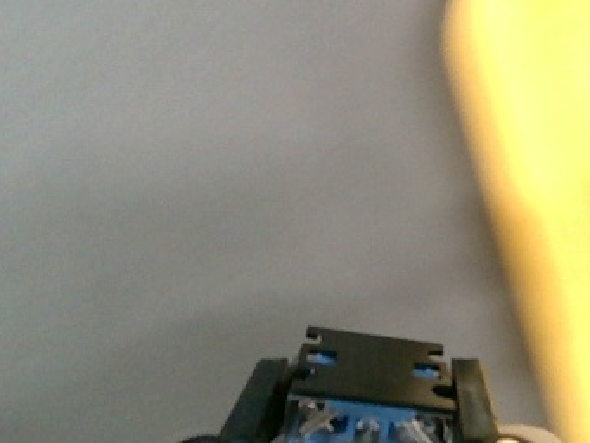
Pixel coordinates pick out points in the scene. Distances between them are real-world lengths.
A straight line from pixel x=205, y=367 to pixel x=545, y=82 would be 176 millimetres long.
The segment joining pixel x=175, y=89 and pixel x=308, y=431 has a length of 152 millimetres.
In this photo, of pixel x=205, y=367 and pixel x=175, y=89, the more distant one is pixel x=205, y=367.
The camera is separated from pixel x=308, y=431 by 130 millimetres.
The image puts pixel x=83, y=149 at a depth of 255 millimetres.
